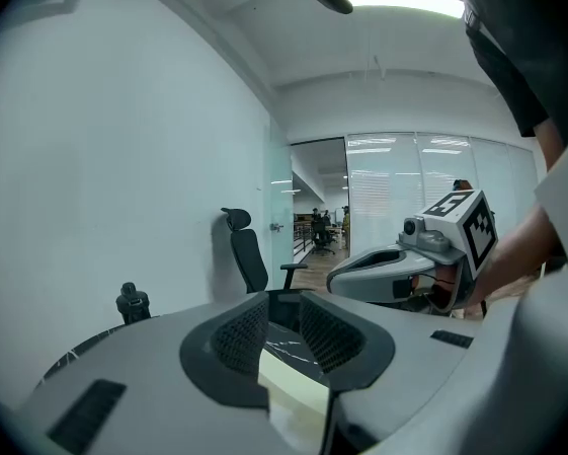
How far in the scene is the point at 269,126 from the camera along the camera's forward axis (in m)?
1.926

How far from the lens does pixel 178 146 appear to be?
740 millimetres

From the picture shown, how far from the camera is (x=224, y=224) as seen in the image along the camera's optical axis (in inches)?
45.29

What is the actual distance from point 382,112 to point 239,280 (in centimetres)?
288.9

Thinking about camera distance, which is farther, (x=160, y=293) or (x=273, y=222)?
(x=273, y=222)

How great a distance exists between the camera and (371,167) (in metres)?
1.961

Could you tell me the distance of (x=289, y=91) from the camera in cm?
206.4

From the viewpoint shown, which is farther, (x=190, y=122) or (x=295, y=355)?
(x=190, y=122)

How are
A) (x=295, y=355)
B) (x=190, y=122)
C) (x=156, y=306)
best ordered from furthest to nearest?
(x=190, y=122) → (x=156, y=306) → (x=295, y=355)

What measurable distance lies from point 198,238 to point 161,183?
0.409 metres

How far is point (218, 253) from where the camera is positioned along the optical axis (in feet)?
3.534

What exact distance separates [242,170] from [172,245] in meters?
0.933

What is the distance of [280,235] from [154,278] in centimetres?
158.4

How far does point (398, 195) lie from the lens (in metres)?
1.877

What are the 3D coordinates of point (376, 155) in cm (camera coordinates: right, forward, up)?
(135.7, 190.4, 104.8)

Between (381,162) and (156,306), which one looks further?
(381,162)

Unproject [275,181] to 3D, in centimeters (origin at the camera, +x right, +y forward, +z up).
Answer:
(-11.1, 202.0, 62.3)

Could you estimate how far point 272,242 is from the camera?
1.894 metres

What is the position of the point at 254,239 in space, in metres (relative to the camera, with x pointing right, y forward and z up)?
(-0.260, 1.339, -0.109)

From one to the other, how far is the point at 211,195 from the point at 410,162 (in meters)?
2.588

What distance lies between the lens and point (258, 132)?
5.403 ft

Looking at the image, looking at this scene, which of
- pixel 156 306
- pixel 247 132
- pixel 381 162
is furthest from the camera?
pixel 381 162

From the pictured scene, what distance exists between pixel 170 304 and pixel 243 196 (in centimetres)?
104.4
